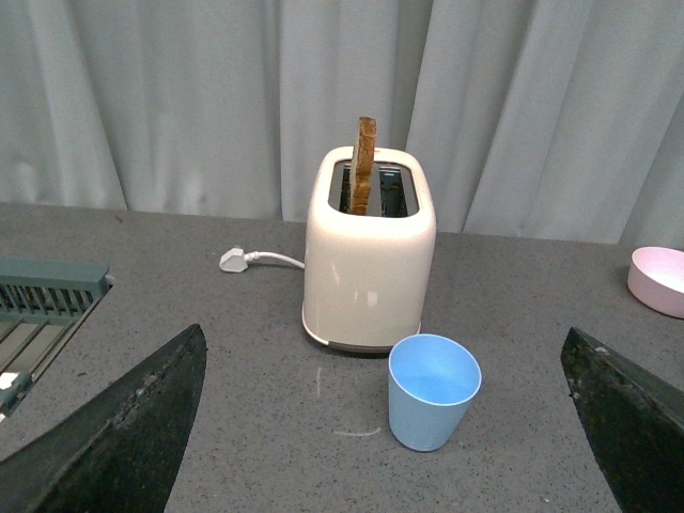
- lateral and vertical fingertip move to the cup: Right 8.1 centimetres, down 23.4 centimetres
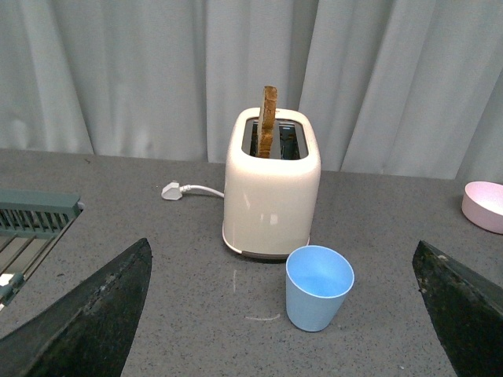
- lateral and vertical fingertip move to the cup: Right 8.1 centimetres, down 23.2 centimetres
